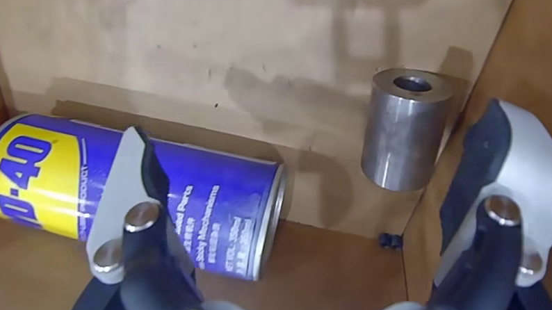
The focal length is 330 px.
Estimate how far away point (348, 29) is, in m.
0.168
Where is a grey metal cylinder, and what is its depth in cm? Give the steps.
Location: (407, 128)
Endpoints: (397, 190), (415, 70)
Size in pixels = √((415 − 397)² + (190 − 70)²) = 121 px
Real size ≈ 6.1 cm
Distance from the camera = focal length × real size / size in pixels = 330 × 6.1 / 121 = 16.6 cm
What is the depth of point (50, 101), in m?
0.209
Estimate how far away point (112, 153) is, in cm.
16.9
